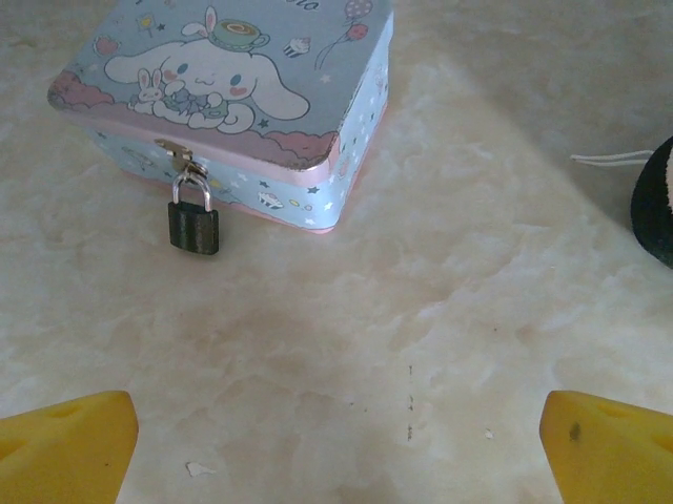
To avoid a collision with the padlock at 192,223, should the gripper sidestep left or right?
right
Is the robot hand farther left than the pastel tin at 269,88? Reply YES or NO.
NO
If the gripper moves 31 cm forward, will its fingertips overshoot the pastel tin at 269,88? Reply YES or NO.
YES
Moving the gripper 30 cm ahead, are its fingertips left short of the padlock? Reply YES or NO.
NO
If the robot picked up the padlock and carried it over to the pastel tin at 269,88, would it move up or down in the image?
up
